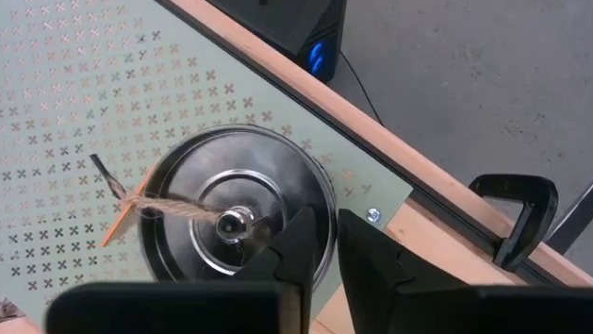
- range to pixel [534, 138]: 105.8 centimetres
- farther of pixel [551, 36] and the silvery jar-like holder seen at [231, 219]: Pixel [551, 36]
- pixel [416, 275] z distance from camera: 6.0 centimetres
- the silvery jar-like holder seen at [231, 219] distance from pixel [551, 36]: 143.1 centimetres
